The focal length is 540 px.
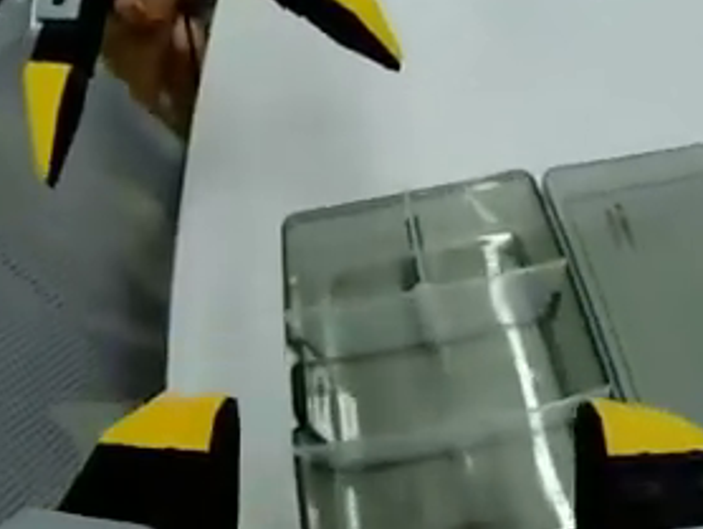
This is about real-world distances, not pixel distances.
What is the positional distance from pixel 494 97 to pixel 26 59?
29.2cm

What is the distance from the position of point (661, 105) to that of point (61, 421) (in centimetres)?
39.0

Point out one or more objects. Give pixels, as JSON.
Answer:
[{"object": "open clear grey plastic box", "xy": [431, 396]}]

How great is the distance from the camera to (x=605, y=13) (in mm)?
344

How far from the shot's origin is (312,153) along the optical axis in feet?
1.070

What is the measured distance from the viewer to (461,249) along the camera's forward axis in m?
0.265

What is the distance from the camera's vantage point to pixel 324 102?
1.145 ft

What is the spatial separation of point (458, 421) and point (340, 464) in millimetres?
54

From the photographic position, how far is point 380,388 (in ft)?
0.789

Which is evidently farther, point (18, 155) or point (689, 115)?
point (689, 115)

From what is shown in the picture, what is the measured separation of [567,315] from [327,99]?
220 millimetres

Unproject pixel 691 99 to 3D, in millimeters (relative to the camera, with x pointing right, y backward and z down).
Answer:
(221, -285, -100)

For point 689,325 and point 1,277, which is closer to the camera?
point 689,325

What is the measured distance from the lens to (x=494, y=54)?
34.2cm

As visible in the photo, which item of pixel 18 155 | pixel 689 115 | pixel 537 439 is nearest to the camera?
pixel 537 439

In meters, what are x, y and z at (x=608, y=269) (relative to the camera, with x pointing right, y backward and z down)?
(0.112, -0.217, 0.005)

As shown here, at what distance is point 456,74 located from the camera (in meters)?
0.338

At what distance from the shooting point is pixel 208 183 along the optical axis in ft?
1.084
